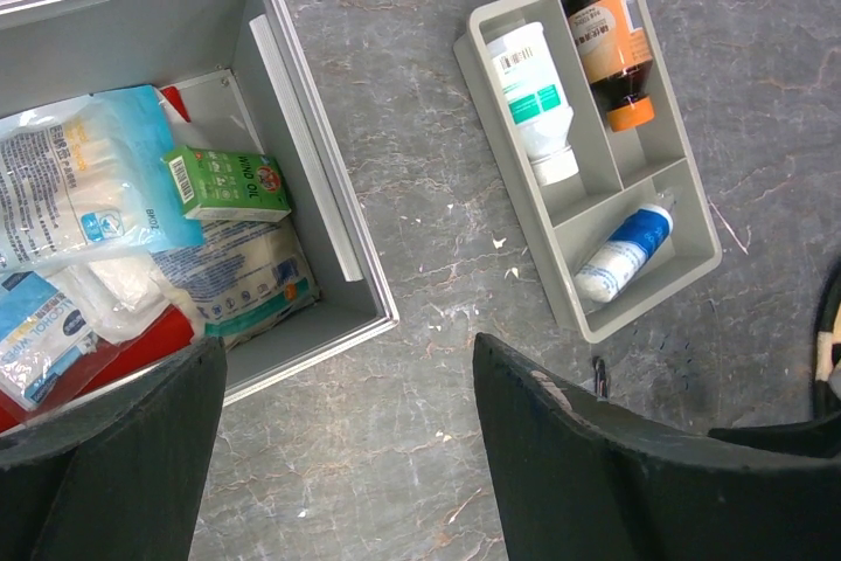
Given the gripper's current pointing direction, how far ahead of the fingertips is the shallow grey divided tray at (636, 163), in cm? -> 24.3 cm
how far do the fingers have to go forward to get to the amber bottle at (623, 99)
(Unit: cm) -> 24.1 cm
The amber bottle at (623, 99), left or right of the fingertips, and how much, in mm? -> 193 mm right
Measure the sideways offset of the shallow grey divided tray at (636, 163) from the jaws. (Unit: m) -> 0.227 m right
